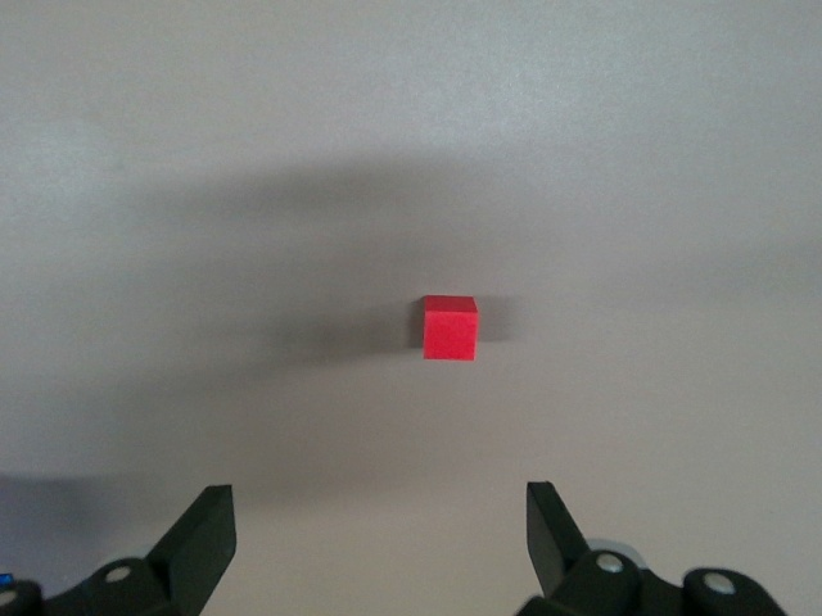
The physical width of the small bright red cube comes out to 3.6 cm.
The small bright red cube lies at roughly 32.9 cm from the camera.
